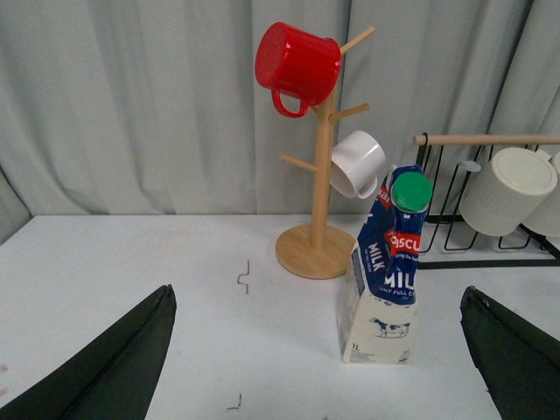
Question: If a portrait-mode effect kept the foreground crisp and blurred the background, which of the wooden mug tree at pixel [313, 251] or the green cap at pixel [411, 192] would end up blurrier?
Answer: The wooden mug tree

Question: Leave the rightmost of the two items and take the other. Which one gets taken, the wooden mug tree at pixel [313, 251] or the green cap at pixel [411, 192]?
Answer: The wooden mug tree

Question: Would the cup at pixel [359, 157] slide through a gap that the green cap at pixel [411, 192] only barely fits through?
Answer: No

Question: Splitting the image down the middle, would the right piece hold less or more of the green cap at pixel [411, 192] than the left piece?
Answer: More

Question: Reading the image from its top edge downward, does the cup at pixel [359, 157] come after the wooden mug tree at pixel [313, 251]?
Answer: No

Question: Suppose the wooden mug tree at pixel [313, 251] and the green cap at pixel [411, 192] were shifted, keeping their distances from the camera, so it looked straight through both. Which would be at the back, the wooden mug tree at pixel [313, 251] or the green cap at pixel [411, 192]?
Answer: The wooden mug tree

